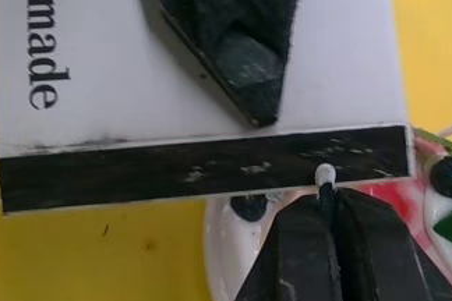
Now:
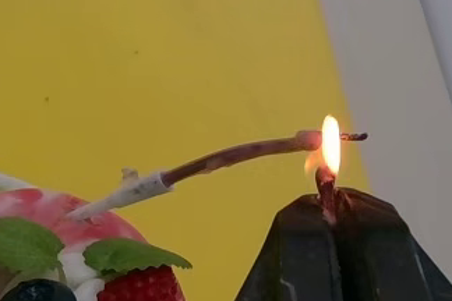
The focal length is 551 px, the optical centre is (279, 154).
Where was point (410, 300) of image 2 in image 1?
on the gripper
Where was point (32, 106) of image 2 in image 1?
hidden
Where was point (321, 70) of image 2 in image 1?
out of view
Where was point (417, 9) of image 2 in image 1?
out of view
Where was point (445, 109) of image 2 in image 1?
out of view
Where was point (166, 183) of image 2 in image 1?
out of view
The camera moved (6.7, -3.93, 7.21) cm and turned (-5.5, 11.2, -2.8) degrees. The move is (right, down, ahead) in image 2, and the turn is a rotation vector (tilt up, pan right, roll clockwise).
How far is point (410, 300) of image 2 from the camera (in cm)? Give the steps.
In image 1: it moves with the camera, so can't triangulate
Depth by eye ≈ 6.6 cm
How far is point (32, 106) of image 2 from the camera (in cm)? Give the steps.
In image 1: hidden, so can't triangulate
Depth by eye ≈ 21.2 cm
